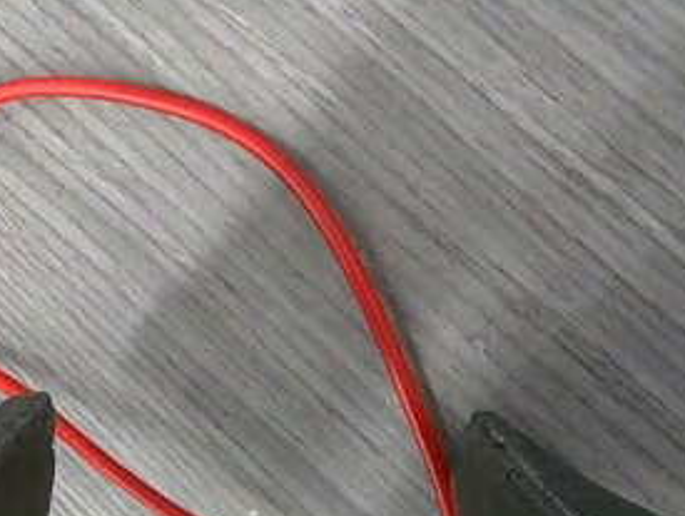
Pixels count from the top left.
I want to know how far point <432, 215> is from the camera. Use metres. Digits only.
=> 0.149
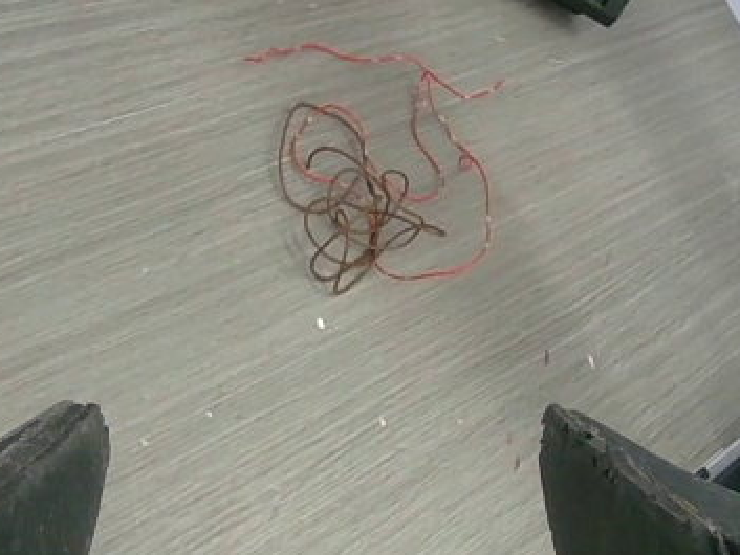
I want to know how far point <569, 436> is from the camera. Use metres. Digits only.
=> 0.131
